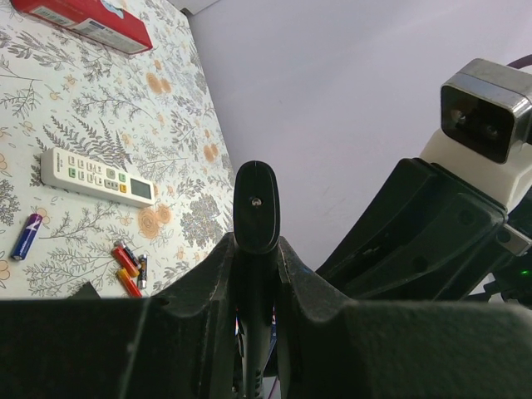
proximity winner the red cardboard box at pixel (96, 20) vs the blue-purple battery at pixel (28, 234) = blue-purple battery
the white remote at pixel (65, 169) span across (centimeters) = 3.8
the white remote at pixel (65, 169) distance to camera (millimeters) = 323
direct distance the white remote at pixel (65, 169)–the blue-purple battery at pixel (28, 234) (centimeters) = 7.4
